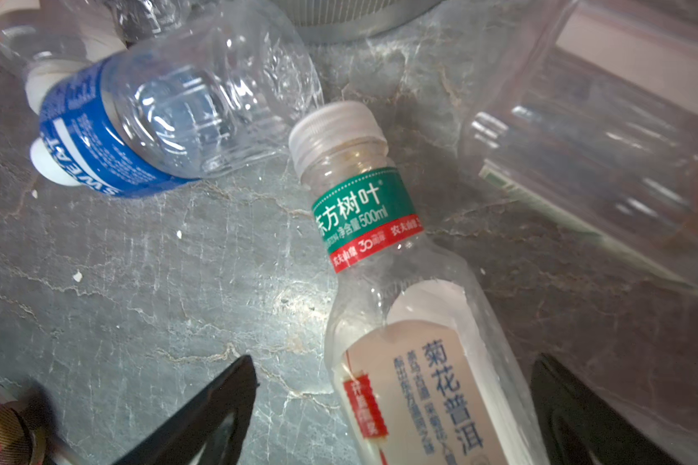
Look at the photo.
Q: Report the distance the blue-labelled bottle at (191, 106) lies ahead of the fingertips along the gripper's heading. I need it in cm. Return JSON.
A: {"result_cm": 6.2}
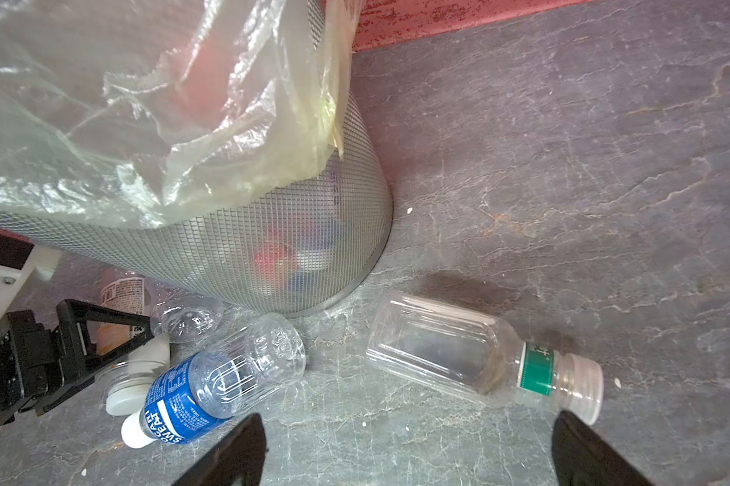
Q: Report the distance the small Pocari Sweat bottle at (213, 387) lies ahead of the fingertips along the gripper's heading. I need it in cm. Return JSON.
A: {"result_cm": 12.2}
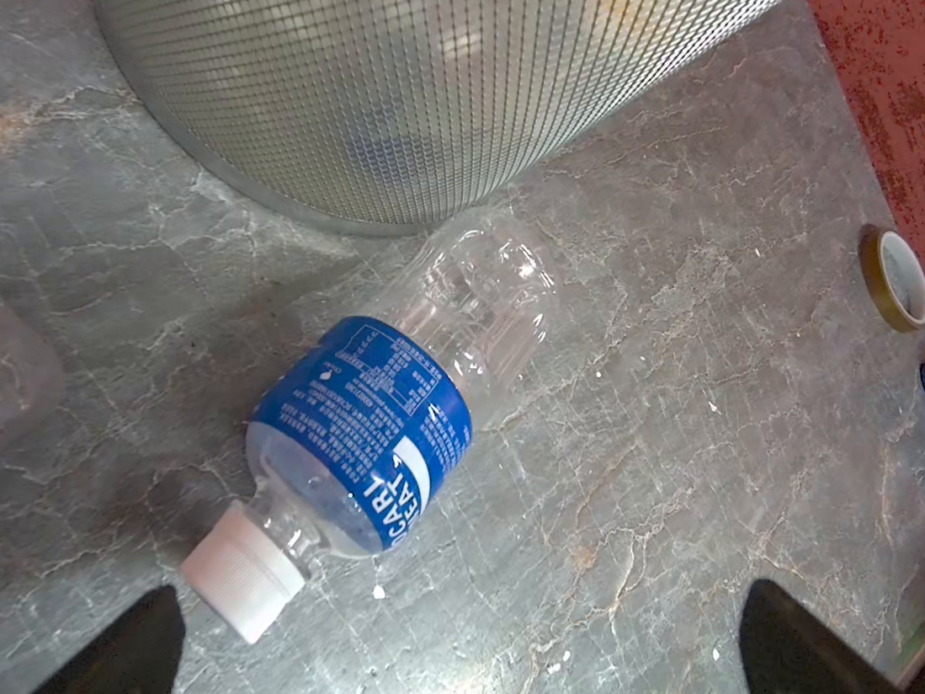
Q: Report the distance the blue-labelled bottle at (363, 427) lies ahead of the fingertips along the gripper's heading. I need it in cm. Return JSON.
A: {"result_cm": 7.2}
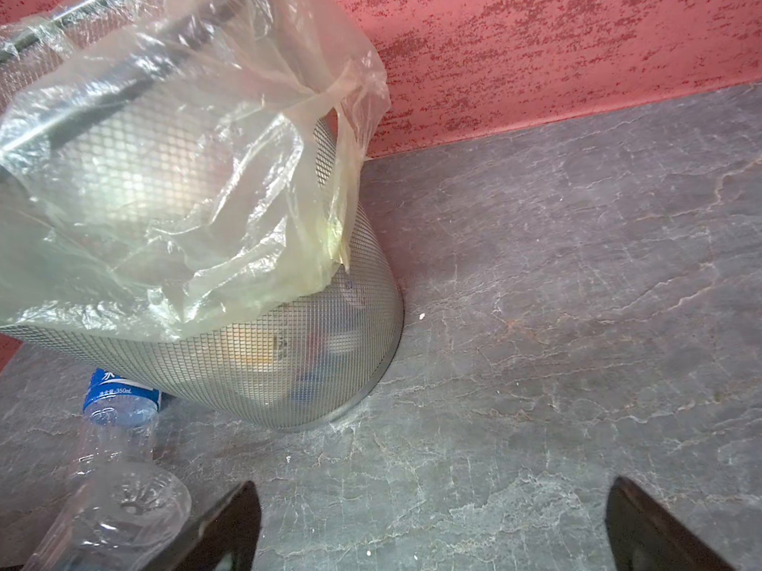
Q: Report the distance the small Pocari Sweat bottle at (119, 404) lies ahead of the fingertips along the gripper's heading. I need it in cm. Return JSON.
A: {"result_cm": 21.7}
